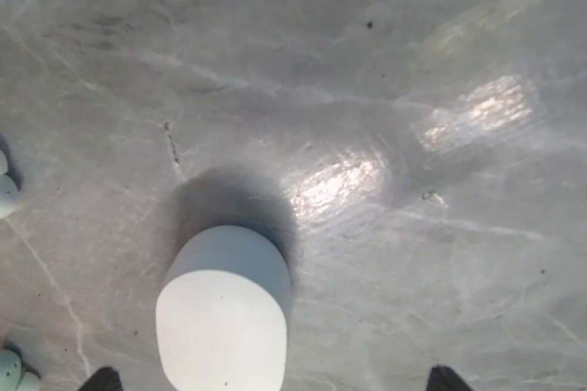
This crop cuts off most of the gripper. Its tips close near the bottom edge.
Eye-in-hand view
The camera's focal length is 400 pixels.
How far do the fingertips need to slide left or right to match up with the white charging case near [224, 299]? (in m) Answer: Around 0.013 m left.
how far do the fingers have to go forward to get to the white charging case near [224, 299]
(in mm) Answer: I'd say 24 mm.
